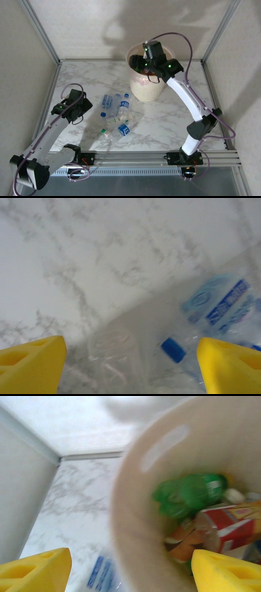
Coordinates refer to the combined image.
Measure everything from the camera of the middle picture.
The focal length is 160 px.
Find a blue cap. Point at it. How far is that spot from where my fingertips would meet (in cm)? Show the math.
Where the fingertips would meet: at (131, 345), depth ≈ 9.5 cm
Blue cap: at (173, 349), depth ≈ 20.8 cm
Forward = object depth - fingertip depth = 20.8 - 9.5 = 11.3 cm
Right of the fingertips ≈ 5.6 cm
Down from the fingertips ≈ 4.1 cm
Straight-line distance = sqrt(forward^2 + right^2 + down^2) = sqrt(11.3^2 + 5.6^2 + 4.1^2) = 13.3 cm
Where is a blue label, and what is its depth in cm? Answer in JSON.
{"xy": [222, 304], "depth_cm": 20.4}
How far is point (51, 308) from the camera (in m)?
0.204
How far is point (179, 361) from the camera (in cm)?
21.2
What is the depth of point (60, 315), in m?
0.207
